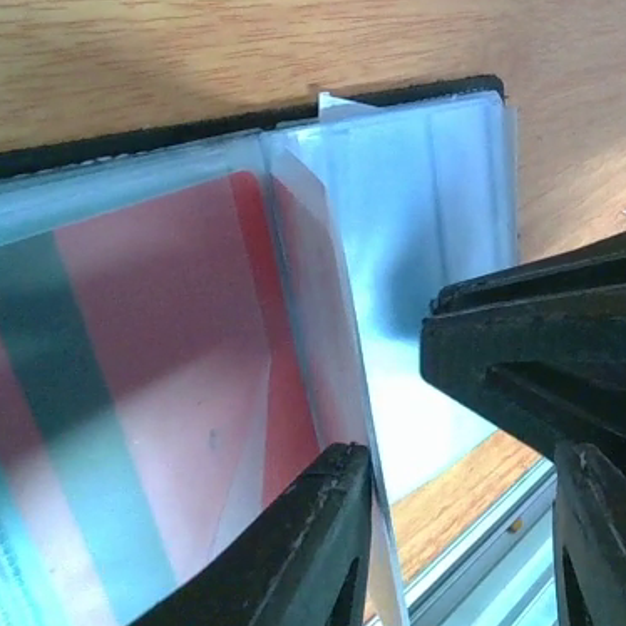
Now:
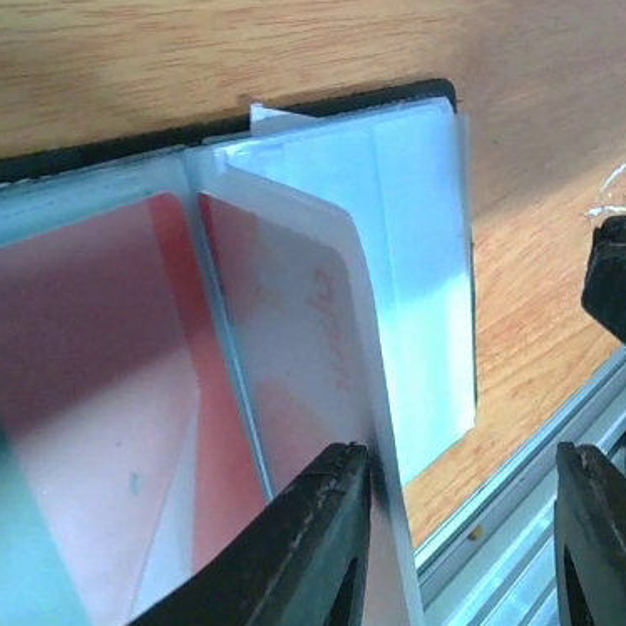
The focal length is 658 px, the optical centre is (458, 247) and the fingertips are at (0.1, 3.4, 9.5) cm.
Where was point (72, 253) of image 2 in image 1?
[164, 222]
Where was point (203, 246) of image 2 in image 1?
[275, 223]
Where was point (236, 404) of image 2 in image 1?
[302, 373]
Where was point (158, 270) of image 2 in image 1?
[238, 242]
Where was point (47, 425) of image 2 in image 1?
[139, 380]
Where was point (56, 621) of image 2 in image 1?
[143, 563]
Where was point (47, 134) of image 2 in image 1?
[142, 115]
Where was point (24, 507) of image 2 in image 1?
[120, 459]
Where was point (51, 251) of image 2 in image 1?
[146, 219]
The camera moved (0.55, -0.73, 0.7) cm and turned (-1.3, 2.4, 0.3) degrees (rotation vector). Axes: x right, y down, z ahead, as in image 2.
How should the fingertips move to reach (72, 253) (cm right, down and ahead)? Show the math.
Same point in image 1: (164, 222)
Lens distortion: small
Without the rotation = (164, 222) rotated by (1.3, -2.4, -0.3) degrees = (130, 208)
Shift in x = 130 - 72 = 58 px
Pixels from centre = 130 - 458 = -328 px
Depth = (focal length * move right - pixels from centre * move ahead) / shift = (658 * 0.55 - (-328) * 0.7) / 58 = (361.9 - (-229.6)) / 58 = 591.5 / 58 = 10.2 cm
Right of the camera = (x - centre x) * depth / focal length = (72 - 458) * 10.2 / 658 = -6.0 cm
Down from the camera = (y - centre y) * depth / focal length = (253 - 247) * 10.2 / 658 = 0.1 cm
Offset = (right, down, depth) - fingertips = (-6.0, 0.1, 10.2) - (0.1, 3.4, 9.5) = (-6.1, -3.3, 0.7) cm
Between the fingers? no
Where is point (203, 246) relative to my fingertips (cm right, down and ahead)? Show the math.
Same point in image 1: (275, 223)
Lens distortion: small
Without the rotation = (275, 223) rotated by (1.3, -2.4, -0.3) degrees = (245, 209)
Shift in x = 245 - 203 = 42 px
Pixels from centre = 245 - 458 = -213 px
Depth = (focal length * move right - pixels from centre * move ahead) / shift = (658 * 0.55 - (-213) * 0.7) / 42 = (361.9 - (-149.1)) / 42 = 511 / 42 = 12.2 cm
Right of the camera = (x - centre x) * depth / focal length = (203 - 458) * 12.2 / 658 = -4.7 cm
Down from the camera = (y - centre y) * depth / focal length = (246 - 247) * 12.2 / 658 = 0.0 cm
Offset = (right, down, depth) - fingertips = (-4.7, 0.0, 12.2) - (0.1, 3.4, 9.5) = (-4.8, -3.4, 2.7) cm
Between the fingers? no
